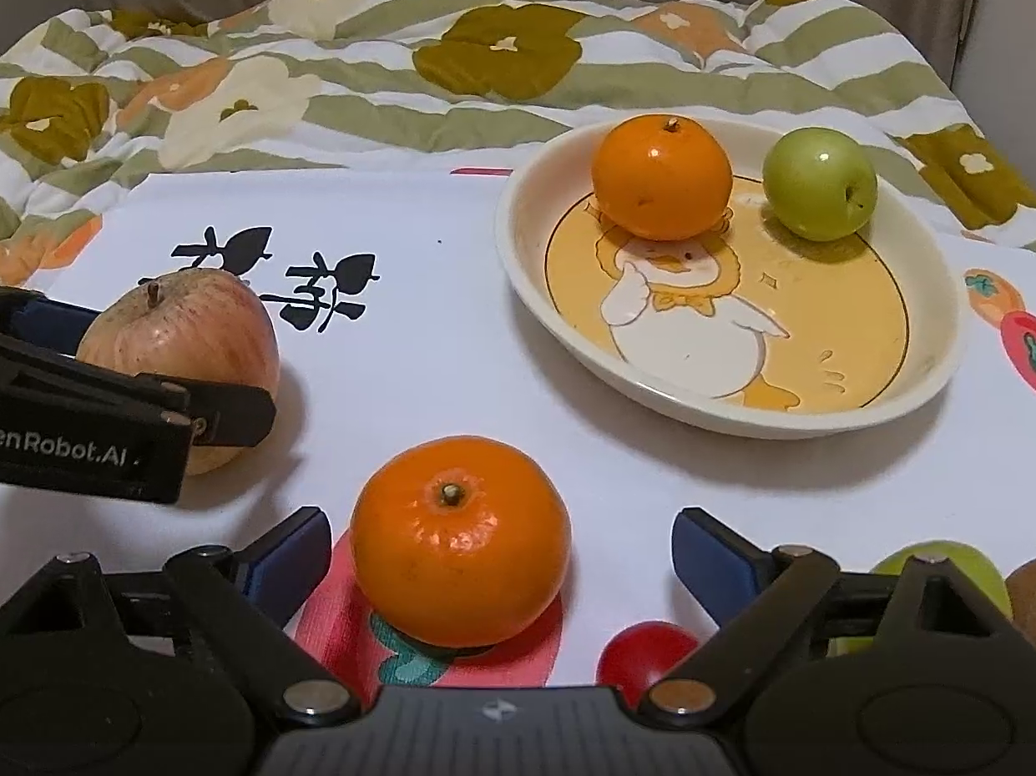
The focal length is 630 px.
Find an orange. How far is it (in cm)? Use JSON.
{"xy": [462, 539], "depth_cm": 14.3}
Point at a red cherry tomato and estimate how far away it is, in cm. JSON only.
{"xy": [642, 652], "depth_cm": 13.8}
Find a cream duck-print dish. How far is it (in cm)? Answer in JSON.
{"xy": [928, 374], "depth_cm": 17.7}
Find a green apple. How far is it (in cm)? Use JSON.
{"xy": [819, 183], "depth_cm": 23.4}
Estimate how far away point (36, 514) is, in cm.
19.2
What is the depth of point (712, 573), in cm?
11.6
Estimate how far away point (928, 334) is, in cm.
20.4
